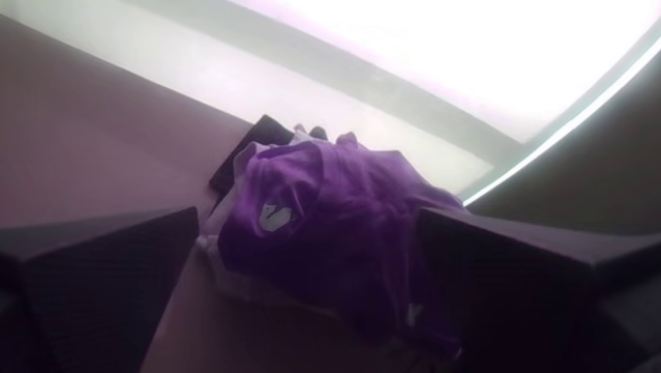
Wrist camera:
Is the spot at (x=605, y=45) or the spot at (x=489, y=311) the nearer one? Reply in plain English.
Answer: When the spot at (x=605, y=45) and the spot at (x=489, y=311) are compared by distance to the camera, the closer is the spot at (x=489, y=311).
How far does the camera sit from the spot at (x=81, y=338)? Reply in plain English.
Answer: The distance between the lens and the spot at (x=81, y=338) is 5.1 cm.
Give me the range from the camera to the spot at (x=154, y=170). Reply in plain English.
Answer: The camera is separated from the spot at (x=154, y=170) by 48.5 cm.
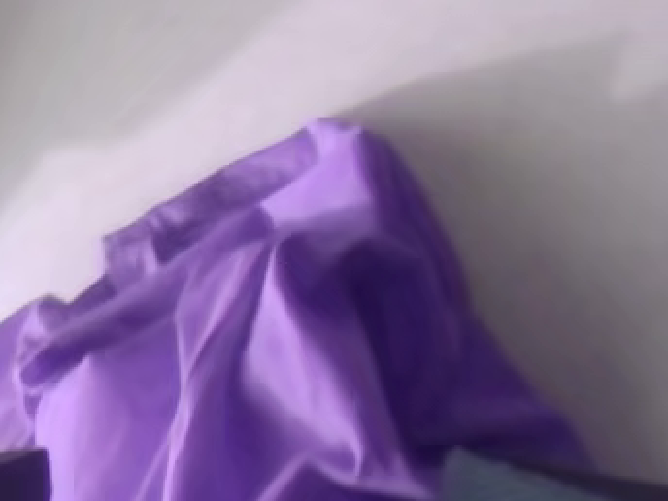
Is the spot at (x=218, y=6) or the spot at (x=614, y=395) the nearer one? Reply in plain English.
Answer: When the spot at (x=218, y=6) and the spot at (x=614, y=395) are compared by distance to the camera, the closer is the spot at (x=614, y=395).
How far does the camera sit from the spot at (x=292, y=152)? Reply in plain English.
Answer: The distance between the lens and the spot at (x=292, y=152) is 22.7 cm.
Give me the range from the camera to the spot at (x=437, y=177). Reply in plain English.
Answer: The camera is separated from the spot at (x=437, y=177) by 22.5 cm.
